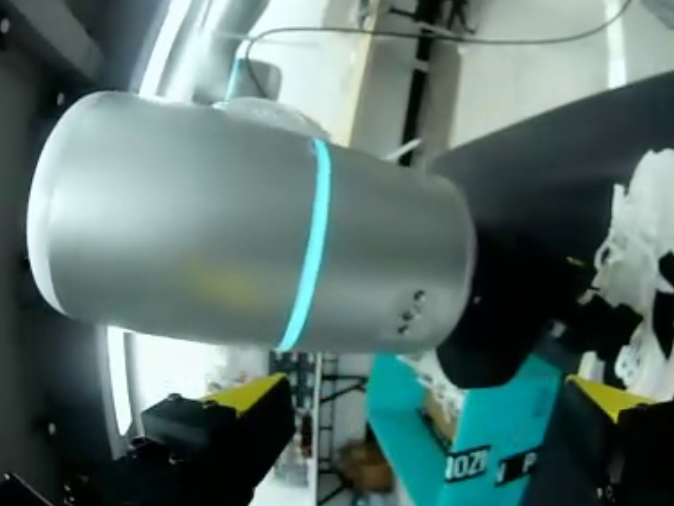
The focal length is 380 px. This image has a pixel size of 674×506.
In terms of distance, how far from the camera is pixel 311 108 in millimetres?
3177

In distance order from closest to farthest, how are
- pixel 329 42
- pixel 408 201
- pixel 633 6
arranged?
pixel 408 201, pixel 633 6, pixel 329 42

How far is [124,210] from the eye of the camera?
11.2 cm

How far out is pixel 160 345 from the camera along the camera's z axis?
3.221m

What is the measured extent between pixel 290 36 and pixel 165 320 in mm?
3572

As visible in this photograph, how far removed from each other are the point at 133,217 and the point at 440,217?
0.120m

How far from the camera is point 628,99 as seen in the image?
0.351m

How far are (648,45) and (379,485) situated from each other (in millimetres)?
3653

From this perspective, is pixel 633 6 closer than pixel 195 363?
Yes

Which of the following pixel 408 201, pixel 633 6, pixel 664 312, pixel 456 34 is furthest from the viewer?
pixel 456 34

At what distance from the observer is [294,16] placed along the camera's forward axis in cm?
305.7

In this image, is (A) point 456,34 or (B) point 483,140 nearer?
(B) point 483,140

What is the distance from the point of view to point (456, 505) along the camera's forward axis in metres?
0.437

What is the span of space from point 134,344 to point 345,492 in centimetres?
240.8

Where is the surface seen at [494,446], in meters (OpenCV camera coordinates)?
(0.198, 0.267, 0.432)

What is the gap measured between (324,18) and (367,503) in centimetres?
440.4

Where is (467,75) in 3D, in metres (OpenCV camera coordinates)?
(0.911, -1.320, 2.454)

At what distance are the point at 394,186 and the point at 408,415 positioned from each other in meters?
0.795

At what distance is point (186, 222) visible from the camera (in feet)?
0.389

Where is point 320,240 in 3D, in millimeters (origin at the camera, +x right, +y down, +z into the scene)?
(-6, -4, 133)

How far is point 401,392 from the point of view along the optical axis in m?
0.831

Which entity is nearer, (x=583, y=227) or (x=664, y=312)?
(x=664, y=312)

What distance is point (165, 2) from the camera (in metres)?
2.547
